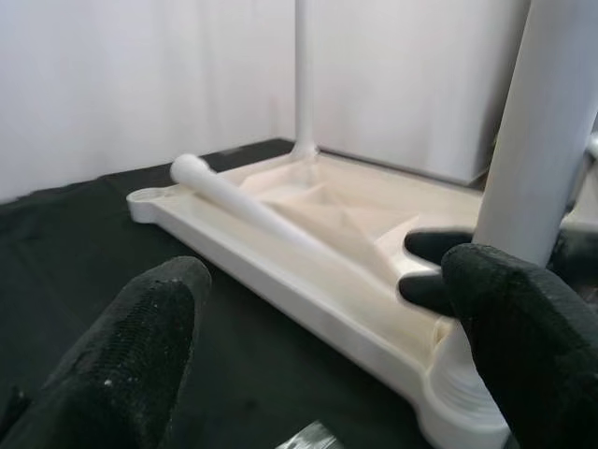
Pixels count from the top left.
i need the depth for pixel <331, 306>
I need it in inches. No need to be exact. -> I'd estimate 12in.
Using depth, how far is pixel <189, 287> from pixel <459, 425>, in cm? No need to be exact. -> That's roughly 22cm.
